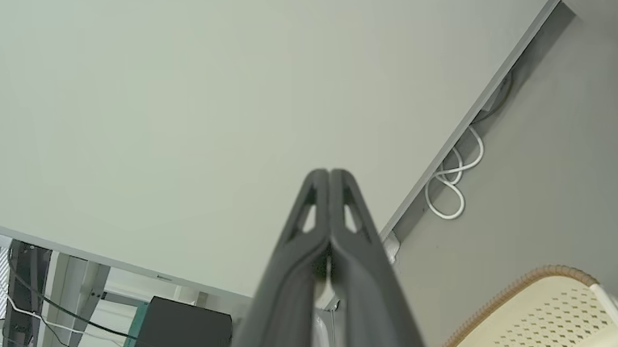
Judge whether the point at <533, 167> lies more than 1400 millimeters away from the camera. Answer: nope
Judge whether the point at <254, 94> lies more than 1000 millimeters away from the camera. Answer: nope
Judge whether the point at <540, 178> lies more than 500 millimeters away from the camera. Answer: yep
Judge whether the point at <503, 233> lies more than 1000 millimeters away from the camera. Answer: nope
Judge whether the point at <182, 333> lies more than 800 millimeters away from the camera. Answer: yep
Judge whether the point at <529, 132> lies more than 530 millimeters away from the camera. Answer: yep
